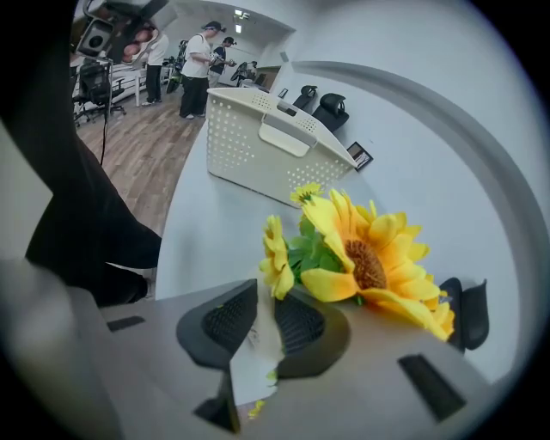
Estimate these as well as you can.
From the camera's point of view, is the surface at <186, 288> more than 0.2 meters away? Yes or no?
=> No
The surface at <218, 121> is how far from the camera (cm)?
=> ~13.6 centimeters
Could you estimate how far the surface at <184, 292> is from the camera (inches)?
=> ~4.6 inches
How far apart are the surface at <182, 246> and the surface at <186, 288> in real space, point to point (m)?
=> ~0.051 meters
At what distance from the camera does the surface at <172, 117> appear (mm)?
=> ~1410 millimeters
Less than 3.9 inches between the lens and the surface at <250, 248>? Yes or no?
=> No
